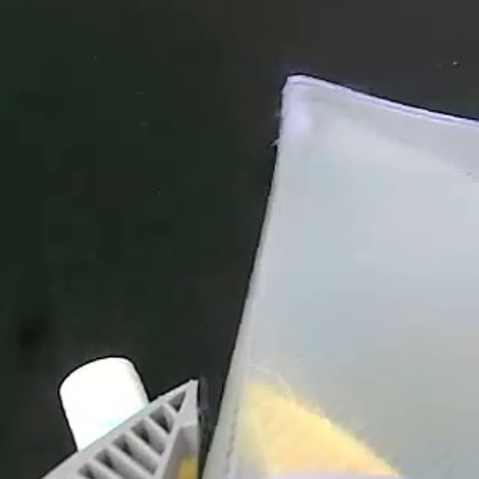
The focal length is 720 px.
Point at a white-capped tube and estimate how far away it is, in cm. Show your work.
Pixel: (102, 393)
Endpoints: (65, 417), (137, 372)
Apparent size = √((137 - 65)² + (417 - 372)²) = 85 px
Actual size ≈ 2.1 cm
Distance from the camera = focal length × actual size / apparent size = 720 × 2.1 / 85 = 17.8 cm
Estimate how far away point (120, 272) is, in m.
0.23
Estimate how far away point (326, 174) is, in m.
0.24
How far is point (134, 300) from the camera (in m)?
0.23
